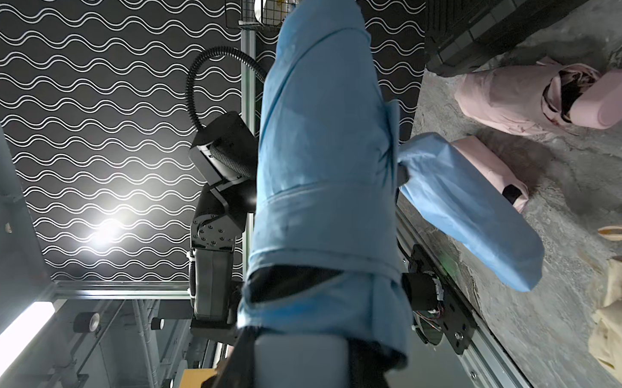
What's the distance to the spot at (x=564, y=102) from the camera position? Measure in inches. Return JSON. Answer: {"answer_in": 11.1}
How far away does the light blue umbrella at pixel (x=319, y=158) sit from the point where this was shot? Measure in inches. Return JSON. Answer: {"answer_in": 3.7}
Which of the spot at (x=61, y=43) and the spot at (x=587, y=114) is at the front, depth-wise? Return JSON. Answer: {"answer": "spot at (x=587, y=114)"}
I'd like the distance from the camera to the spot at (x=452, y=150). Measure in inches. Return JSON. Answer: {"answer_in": 10.9}
